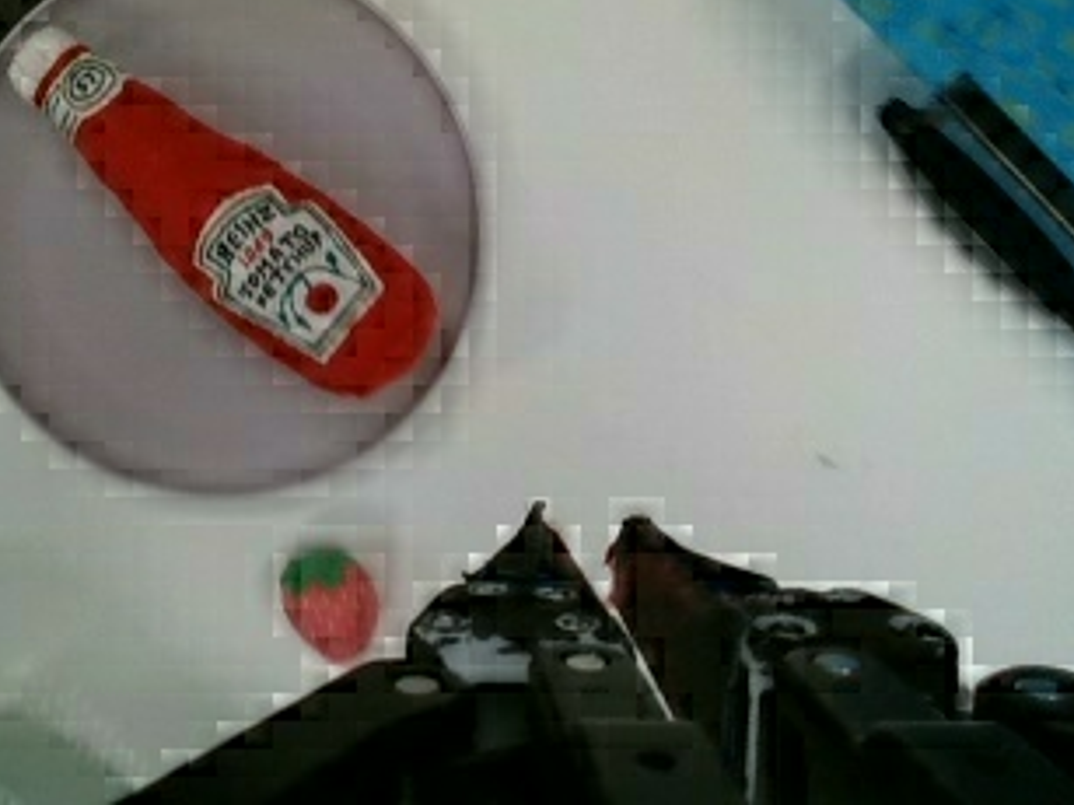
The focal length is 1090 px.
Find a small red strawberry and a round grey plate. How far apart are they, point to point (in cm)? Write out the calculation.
Small red strawberry: pixel (330, 603), depth ≈ 48.7 cm
Round grey plate: pixel (302, 71), depth ≈ 48.7 cm
Offset in the image plane ≈ 23.7 cm
Depth offset = 48.7 - 48.7 = 0.0 cm
Straight-line distance = sqrt(offset in the image plane^2 + depth offset^2) = sqrt(23.7^2 + 0.0^2) = 23.7 cm
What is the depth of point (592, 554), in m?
0.500
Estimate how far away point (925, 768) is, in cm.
8.8
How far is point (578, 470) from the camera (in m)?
0.499
